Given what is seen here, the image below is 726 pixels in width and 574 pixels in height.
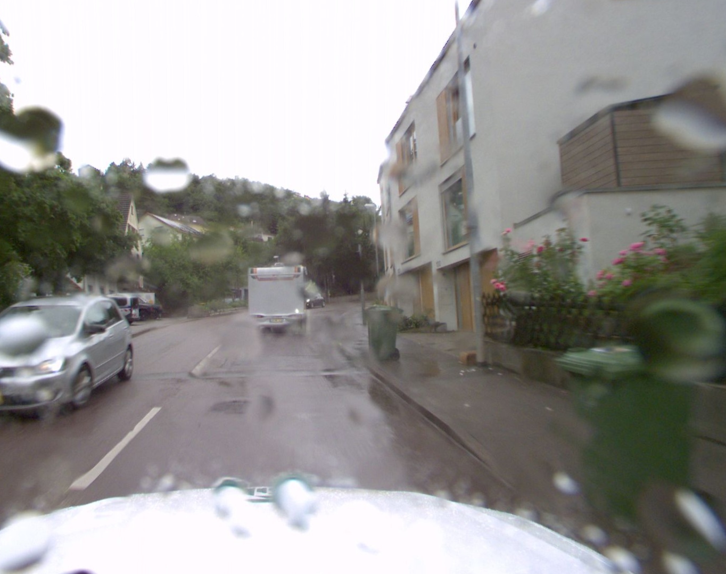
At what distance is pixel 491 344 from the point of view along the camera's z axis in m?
8.93

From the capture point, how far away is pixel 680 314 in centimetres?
591

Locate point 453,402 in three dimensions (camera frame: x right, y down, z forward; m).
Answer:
(1.02, 1.41, 6.67)

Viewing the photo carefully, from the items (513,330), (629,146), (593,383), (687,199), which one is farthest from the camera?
(629,146)

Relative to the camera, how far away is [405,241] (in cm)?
2397

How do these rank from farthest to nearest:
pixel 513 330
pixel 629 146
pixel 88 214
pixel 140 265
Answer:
pixel 140 265
pixel 88 214
pixel 629 146
pixel 513 330

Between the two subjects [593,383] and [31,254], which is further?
[31,254]

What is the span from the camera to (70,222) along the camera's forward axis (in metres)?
12.5

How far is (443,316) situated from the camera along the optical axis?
19254 mm

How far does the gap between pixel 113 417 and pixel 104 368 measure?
1415mm

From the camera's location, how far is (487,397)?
701 centimetres

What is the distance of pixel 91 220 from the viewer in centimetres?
1563

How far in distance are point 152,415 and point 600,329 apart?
19.4 feet

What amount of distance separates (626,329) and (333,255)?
54.3 m

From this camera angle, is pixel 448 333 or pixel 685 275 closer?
pixel 685 275

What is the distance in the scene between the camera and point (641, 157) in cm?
1185

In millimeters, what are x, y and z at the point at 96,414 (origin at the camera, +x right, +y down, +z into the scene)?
(-3549, 1672, 6269)

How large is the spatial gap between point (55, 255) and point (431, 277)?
13.4 meters

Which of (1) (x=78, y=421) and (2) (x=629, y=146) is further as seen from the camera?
(2) (x=629, y=146)

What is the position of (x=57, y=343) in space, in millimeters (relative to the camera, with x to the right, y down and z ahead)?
(-4195, 772, 6386)

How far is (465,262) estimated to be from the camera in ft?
57.1

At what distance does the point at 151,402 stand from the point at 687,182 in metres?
11.2

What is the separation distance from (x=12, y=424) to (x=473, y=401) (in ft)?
19.4
